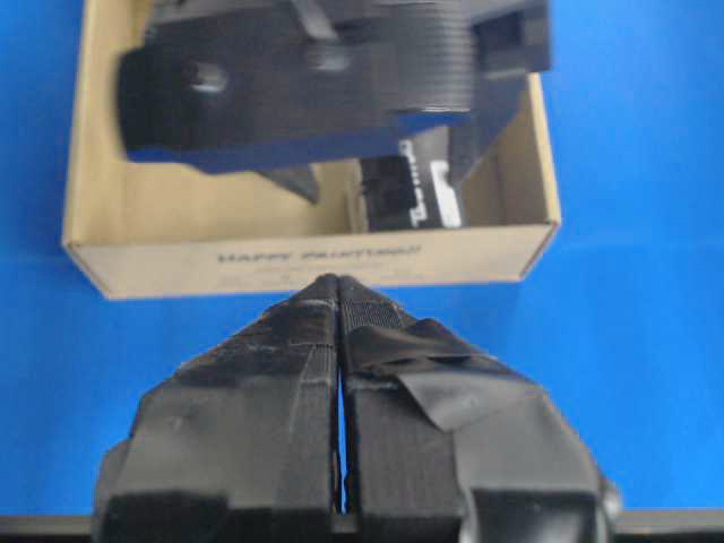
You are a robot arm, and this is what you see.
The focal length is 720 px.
> How far away does the blue cloth at pixel x=634, y=375 sit from the point where this was shot, in inches?
12.9 inches
> What depth does the camera see the cardboard box at pixel x=307, y=264 at, in inches?
12.3 inches
> What depth does the camera see point x=45, y=429 at, in inches?
12.3 inches
> In terms of depth, which comes first from the camera: point x=594, y=82 or point x=563, y=311?
point x=563, y=311
> What's the straight distance from the cardboard box at pixel x=307, y=264 over to the blue cloth at pixel x=634, y=375, in inches?
6.2 inches
